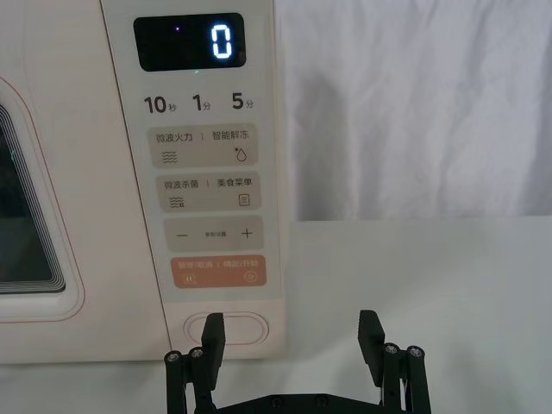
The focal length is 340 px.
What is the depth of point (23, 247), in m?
0.215
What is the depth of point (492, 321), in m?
0.292
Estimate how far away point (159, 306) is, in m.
0.225
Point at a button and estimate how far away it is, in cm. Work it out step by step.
Location: (236, 233)
Edges: (166, 236), (262, 232)
Size in the image = √((262 − 166)² + (236 − 232)²) = 96 px
Real size ≈ 5.8 cm
Depth = focal length × real size / size in the image = 340 × 5.8 / 96 = 20.5 cm
